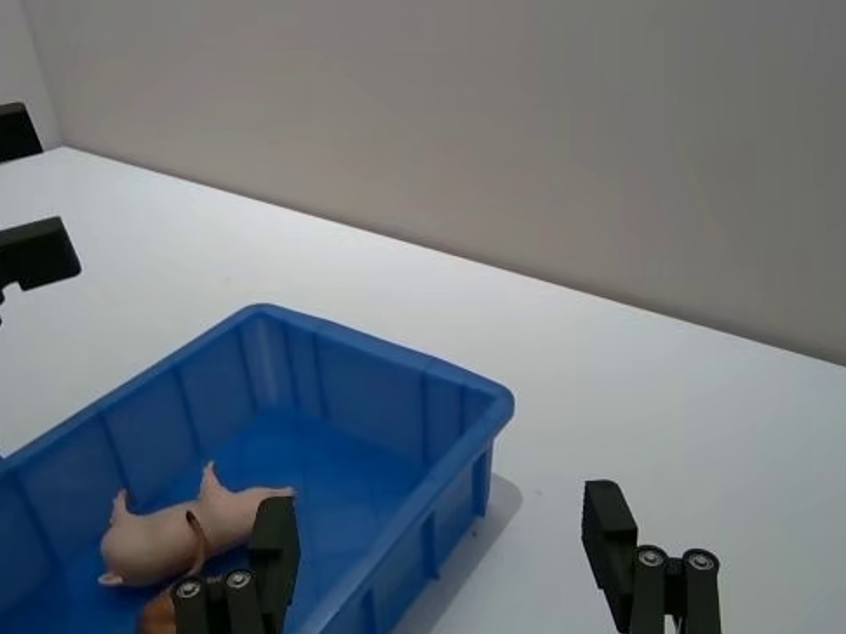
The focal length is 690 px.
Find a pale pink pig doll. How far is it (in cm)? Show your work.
Pixel: (147, 549)
Edges: (102, 548), (291, 489)
Span in pixels = √((291 - 102)² + (548 - 489)²) = 198 px
True span ≈ 9.2 cm
Distance from the camera = focal length · true span / span in pixels = 690 · 9.2 / 198 = 32.1 cm
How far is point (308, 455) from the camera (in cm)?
40.1
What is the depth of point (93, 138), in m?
0.835
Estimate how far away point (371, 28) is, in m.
0.549
